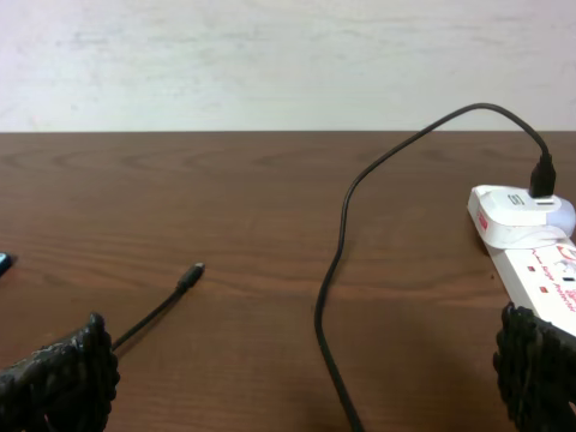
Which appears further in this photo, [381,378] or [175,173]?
[175,173]

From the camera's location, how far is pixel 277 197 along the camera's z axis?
17.80 inches

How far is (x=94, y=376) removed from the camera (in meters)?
0.086

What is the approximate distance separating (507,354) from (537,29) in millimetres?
558

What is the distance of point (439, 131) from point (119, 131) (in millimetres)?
514

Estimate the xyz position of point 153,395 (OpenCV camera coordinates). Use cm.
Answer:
(-8.8, 11.8, 25.7)

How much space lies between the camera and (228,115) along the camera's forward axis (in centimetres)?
61.2

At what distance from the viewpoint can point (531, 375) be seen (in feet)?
0.272

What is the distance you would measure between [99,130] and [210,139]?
0.206m

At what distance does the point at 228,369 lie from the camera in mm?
269

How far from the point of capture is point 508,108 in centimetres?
55.3

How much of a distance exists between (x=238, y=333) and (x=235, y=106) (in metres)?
0.403

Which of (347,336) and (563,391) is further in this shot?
(347,336)

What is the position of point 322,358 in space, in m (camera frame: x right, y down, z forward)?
(0.024, 0.099, 0.271)

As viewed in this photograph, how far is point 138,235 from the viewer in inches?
16.02

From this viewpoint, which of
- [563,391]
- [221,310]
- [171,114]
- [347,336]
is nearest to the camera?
[563,391]

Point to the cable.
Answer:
(327, 282)

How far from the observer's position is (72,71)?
605 millimetres
